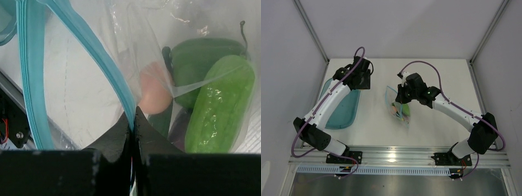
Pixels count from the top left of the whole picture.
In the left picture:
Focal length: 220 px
I need to know which of the lighter green bumpy cucumber at pixel (219, 108) and the dark green pepper at pixel (202, 54) is farther from the camera. Answer in a sentence.
=> Of the lighter green bumpy cucumber at pixel (219, 108) and the dark green pepper at pixel (202, 54), the camera is farther from the dark green pepper.
Compare the depth of the spot at (161, 174) and the spot at (156, 35). Which is farther? Answer in a sentence.
=> Of the spot at (161, 174) and the spot at (156, 35), the one farther from the camera is the spot at (156, 35).
Quick one: depth of the spot at (78, 105)? Round it. Answer in a sentence.
=> Along the camera's viewing axis, the spot at (78, 105) is 16 inches out.
The spot at (93, 76) vs the spot at (194, 28), which is nearer the lens? Answer in a sentence.
=> Of the spot at (93, 76) and the spot at (194, 28), the lower depth value goes to the spot at (194, 28).
Estimate how far from the lens the spot at (0, 39) is. Round it. Answer in a sentence.
=> The distance from the camera to the spot at (0, 39) is 12 inches.
What is the distance between the camera and the spot at (188, 80)? Round it. Answer in a sentence.
=> The estimated depth of the spot at (188, 80) from the camera is 11 inches.
Using depth, how far is the dark green pepper at pixel (202, 54) from the lighter green bumpy cucumber at pixel (219, 108)? Round it. Answer in a sentence.
=> A string stretched from the dark green pepper at pixel (202, 54) to the lighter green bumpy cucumber at pixel (219, 108) would measure 3 inches.
